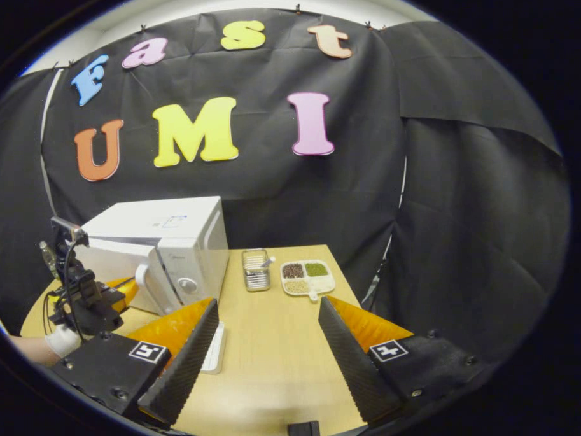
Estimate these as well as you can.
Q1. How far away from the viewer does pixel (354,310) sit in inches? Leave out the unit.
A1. 4.7

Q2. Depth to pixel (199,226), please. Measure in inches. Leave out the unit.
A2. 16.9

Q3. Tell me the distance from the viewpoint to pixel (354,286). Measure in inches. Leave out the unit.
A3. 43.0

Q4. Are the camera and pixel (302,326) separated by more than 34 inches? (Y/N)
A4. N.

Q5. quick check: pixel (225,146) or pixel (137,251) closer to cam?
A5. pixel (137,251)

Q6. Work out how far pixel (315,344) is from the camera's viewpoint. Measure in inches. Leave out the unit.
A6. 15.2

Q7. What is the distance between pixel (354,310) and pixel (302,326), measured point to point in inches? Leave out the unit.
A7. 15.9

